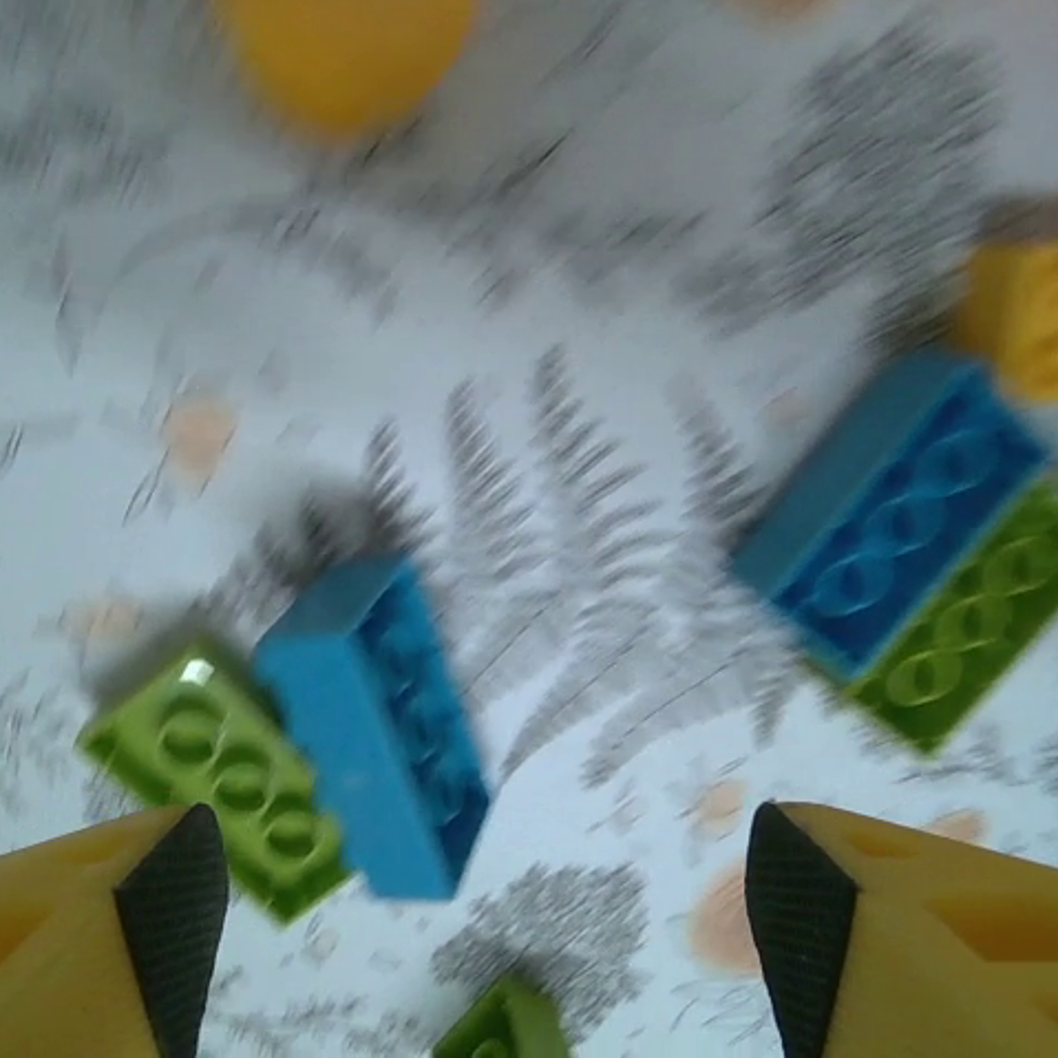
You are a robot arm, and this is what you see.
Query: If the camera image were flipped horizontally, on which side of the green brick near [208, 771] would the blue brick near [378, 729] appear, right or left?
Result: left
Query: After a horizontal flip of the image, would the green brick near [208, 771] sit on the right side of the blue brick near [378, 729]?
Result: yes
